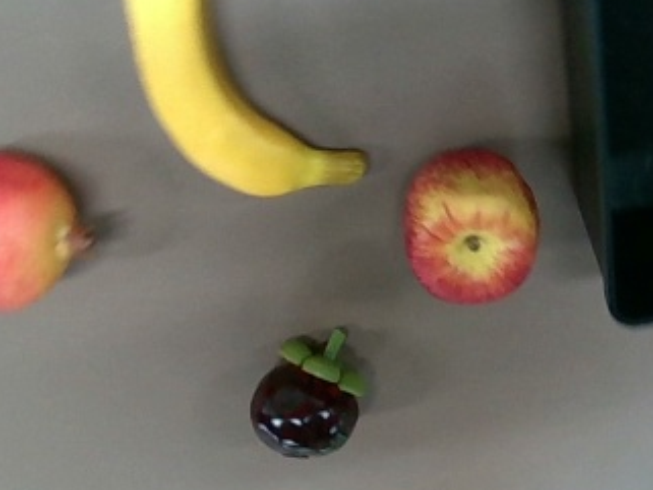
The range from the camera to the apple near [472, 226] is 365 mm.
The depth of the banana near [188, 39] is 364 mm.
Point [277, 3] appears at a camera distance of 386 mm.
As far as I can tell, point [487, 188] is 366 mm from the camera.
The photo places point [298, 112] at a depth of 409 mm.
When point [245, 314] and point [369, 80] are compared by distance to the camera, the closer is point [369, 80].
